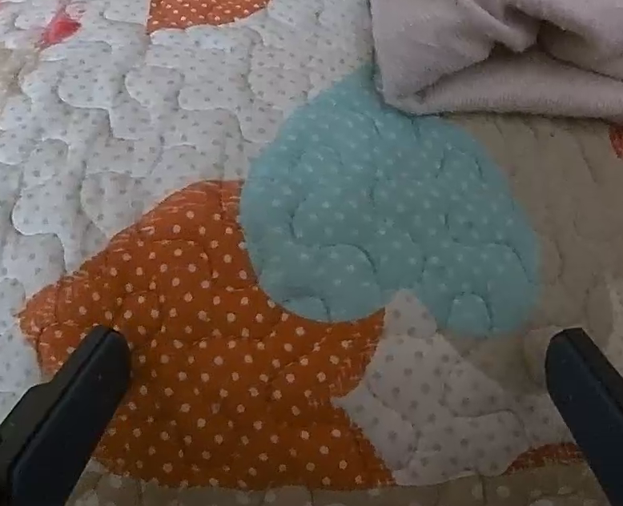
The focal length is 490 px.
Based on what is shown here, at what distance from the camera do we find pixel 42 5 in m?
0.174

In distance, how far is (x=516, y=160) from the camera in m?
0.146

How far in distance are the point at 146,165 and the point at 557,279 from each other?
0.125 m

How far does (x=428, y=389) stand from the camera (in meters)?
0.118

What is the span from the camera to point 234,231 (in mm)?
132

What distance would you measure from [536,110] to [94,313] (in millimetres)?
151

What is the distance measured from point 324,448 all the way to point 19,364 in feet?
0.271

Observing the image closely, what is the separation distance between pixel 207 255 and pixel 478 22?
10.0 centimetres

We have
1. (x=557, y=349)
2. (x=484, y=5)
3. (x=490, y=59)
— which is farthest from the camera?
(x=490, y=59)

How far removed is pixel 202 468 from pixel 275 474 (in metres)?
0.018

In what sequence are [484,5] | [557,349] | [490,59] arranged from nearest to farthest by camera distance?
1. [557,349]
2. [484,5]
3. [490,59]

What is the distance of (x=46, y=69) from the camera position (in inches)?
6.02

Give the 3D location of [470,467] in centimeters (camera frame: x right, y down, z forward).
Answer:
(3.9, 5.5, 11.1)

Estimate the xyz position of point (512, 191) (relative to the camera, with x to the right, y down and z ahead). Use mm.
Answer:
(61, -18, 141)

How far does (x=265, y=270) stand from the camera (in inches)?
5.03

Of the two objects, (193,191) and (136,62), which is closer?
(193,191)

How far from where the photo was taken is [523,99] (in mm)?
147

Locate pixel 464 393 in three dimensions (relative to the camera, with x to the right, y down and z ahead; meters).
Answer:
(0.038, 0.037, 0.117)

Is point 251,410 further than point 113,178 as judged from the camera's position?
No

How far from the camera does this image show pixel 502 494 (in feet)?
0.356

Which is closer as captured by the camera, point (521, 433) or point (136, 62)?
point (521, 433)

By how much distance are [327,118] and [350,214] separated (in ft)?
0.116

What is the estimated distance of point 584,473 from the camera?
109mm
